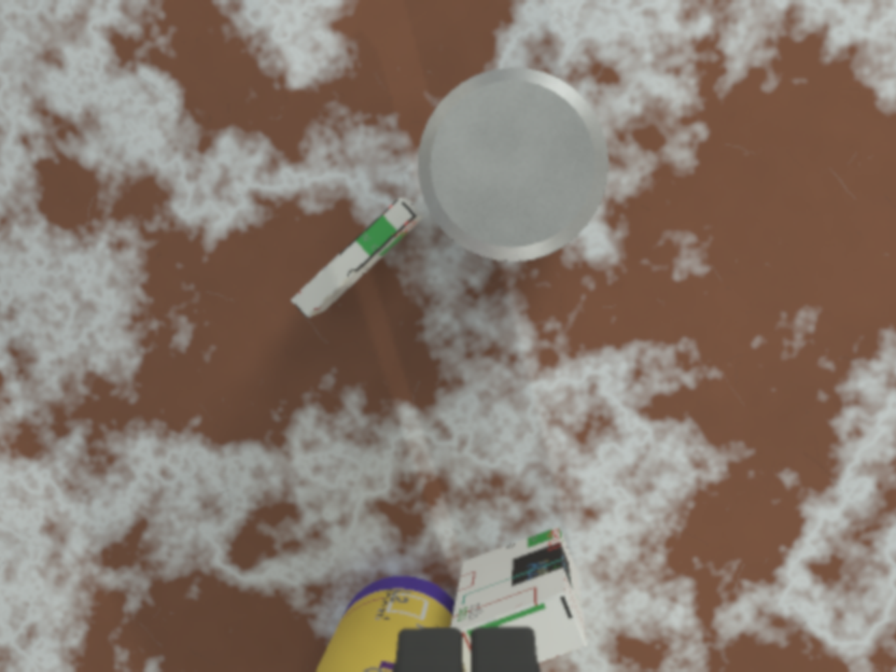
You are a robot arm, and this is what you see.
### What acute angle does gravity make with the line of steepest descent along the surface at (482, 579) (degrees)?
~0 deg.

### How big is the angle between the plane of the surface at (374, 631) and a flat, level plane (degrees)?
~90 deg.

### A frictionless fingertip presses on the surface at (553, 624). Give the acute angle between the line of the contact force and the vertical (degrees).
~0 deg.

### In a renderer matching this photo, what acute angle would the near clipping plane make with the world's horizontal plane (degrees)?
~9 deg.

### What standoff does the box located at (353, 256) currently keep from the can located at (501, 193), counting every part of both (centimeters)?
~1.5 centimeters.

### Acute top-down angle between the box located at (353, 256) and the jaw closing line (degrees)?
~42 deg.

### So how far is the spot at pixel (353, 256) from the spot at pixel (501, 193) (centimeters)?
~12.0 centimeters.

